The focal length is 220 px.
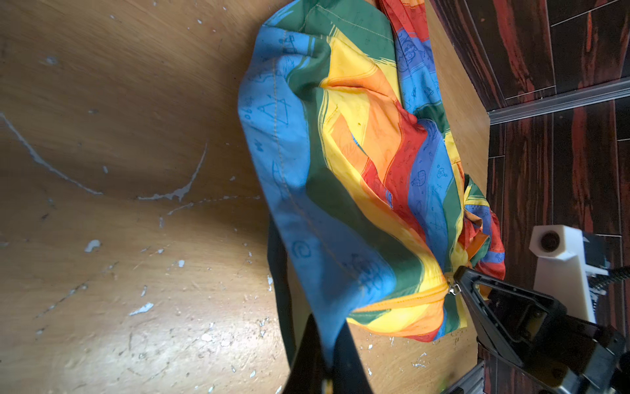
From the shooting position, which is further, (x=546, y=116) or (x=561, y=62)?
(x=546, y=116)

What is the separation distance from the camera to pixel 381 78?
0.848ft

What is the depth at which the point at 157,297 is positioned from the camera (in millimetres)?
143

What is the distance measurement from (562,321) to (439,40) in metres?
0.485

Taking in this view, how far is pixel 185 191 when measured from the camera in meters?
0.154

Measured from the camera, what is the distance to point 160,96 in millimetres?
145

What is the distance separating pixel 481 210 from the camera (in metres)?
0.497

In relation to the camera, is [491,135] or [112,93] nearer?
[112,93]

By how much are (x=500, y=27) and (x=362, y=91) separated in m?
0.485

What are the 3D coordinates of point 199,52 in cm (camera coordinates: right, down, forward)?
(-9.1, -10.1, 16.1)

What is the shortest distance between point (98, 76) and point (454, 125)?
583 millimetres

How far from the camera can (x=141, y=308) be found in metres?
0.138

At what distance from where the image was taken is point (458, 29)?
50.0cm

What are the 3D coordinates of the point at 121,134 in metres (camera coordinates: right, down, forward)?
(-0.123, -0.038, 0.133)

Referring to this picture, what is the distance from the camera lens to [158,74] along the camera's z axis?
14.5 cm

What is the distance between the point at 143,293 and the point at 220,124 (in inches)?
4.69

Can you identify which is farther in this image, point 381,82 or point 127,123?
point 381,82

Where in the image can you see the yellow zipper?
(409,298)
